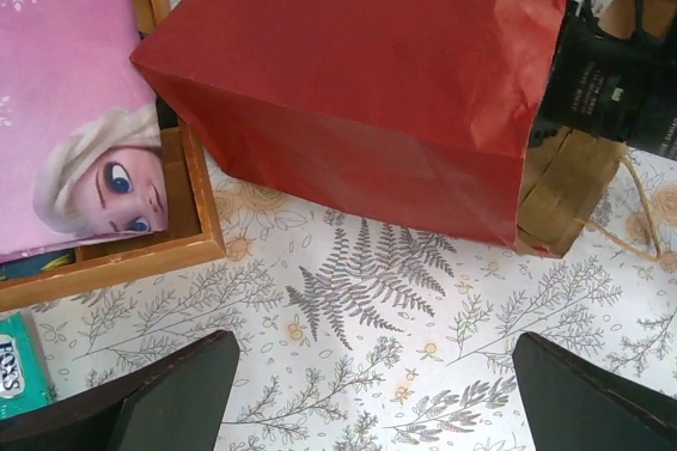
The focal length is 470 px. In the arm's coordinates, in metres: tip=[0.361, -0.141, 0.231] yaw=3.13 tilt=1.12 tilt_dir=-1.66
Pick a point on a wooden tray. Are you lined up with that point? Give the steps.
Wooden tray: pixel (193, 239)
Spot straight below the gripper: (338, 373)
Offset right in the image ≈ -0.104 m
Offset up in the image ≈ 0.087 m
Image right, in the arm's axes = (cos(yaw), sin(yaw)) = (cos(3.13), sin(3.13)) = (-1.000, 0.012)
Image up, in the arm's axes = (-sin(yaw), cos(yaw)) = (-0.012, -1.000)
Move = offset right × image right + offset up × image up = -0.104 × (-1.000, 0.012) + 0.087 × (-0.012, -1.000) = (0.103, -0.088) m
New position = tip + move = (0.361, -0.141) + (0.103, -0.088) = (0.464, -0.229) m
Length of the move = √(0.103² + (-0.088)²) = 0.135 m
Lined up (within 0.02 m)? 0.135 ≥ 0.02, so no
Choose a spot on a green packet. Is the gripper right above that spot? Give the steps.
Green packet: pixel (25, 391)
Spot straight below the gripper: (338, 373)
Offset right in the image ≈ -0.217 m
Offset up in the image ≈ -0.015 m
Image right, in the arm's axes = (cos(yaw), sin(yaw)) = (cos(3.13), sin(3.13)) = (-1.000, 0.012)
Image up, in the arm's axes = (-sin(yaw), cos(yaw)) = (-0.012, -1.000)
Move = offset right × image right + offset up × image up = -0.217 × (-1.000, 0.012) + (-0.015) × (-0.012, -1.000) = (0.217, 0.012) m
New position = tip + move = (0.361, -0.141) + (0.217, 0.012) = (0.578, -0.129) m
Length of the move = √(0.217² + 0.012²) = 0.217 m
Lined up (within 0.02 m)? 0.217 ≥ 0.02, so no
